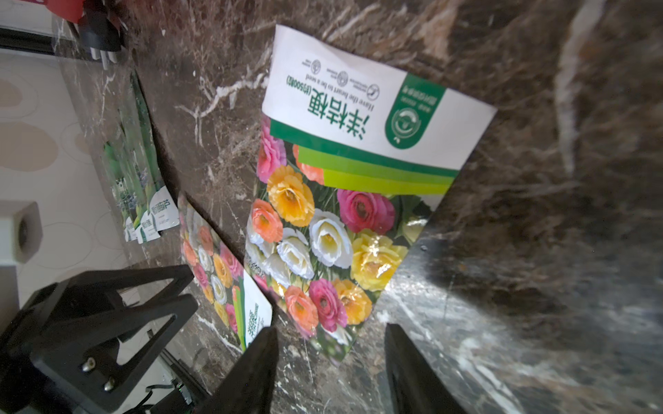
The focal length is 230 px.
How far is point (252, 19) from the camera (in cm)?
13.6
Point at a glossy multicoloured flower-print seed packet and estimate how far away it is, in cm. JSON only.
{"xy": [369, 140], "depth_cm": 10.9}
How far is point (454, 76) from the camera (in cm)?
8.4
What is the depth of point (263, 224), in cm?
17.4
